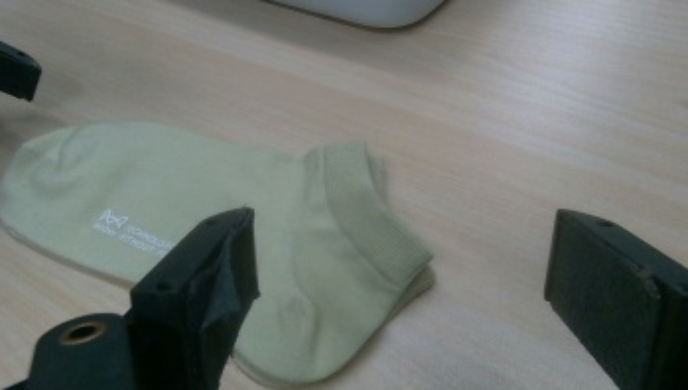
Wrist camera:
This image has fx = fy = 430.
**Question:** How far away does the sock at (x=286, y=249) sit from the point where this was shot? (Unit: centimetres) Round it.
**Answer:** approx. 17 centimetres

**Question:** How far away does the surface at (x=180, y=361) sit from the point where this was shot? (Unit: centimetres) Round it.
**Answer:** approx. 7 centimetres

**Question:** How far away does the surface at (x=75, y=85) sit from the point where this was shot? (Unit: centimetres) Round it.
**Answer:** approx. 27 centimetres

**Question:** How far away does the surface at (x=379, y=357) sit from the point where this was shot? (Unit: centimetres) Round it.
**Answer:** approx. 14 centimetres

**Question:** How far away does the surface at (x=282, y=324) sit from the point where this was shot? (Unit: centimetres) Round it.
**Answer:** approx. 15 centimetres

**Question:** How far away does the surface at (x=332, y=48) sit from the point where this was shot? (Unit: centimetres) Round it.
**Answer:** approx. 26 centimetres

